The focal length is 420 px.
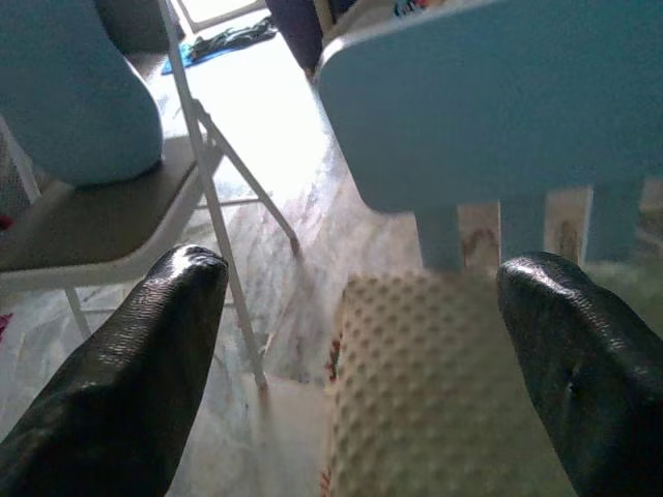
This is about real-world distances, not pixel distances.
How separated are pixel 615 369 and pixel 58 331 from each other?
1354 mm

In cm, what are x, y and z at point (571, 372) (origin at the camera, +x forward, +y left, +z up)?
(7.2, -4.0, -2.1)

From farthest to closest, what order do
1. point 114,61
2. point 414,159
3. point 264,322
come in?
point 264,322, point 114,61, point 414,159

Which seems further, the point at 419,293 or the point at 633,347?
the point at 419,293

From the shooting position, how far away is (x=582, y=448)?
0.227ft

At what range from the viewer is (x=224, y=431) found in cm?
84.9

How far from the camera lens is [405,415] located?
1.209ft

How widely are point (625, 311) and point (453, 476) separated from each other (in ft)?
1.037

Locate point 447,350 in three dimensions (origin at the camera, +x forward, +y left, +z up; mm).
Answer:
(397, -103, -94)

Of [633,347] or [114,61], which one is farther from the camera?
[114,61]

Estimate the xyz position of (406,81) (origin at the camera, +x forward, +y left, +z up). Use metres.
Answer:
(0.378, -0.063, 0.152)

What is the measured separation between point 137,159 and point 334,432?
0.623 metres

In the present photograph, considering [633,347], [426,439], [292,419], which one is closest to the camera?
[633,347]

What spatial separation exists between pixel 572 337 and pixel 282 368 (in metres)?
0.881

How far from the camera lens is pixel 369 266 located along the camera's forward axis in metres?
1.024

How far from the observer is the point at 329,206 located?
3.941ft

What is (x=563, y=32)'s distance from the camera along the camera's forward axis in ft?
1.127

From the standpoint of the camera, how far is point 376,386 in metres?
0.392

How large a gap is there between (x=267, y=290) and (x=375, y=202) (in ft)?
2.130

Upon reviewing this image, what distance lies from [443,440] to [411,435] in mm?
26

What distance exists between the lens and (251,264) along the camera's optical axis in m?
1.123

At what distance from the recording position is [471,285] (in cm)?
45.0

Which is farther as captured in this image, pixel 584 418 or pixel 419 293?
pixel 419 293
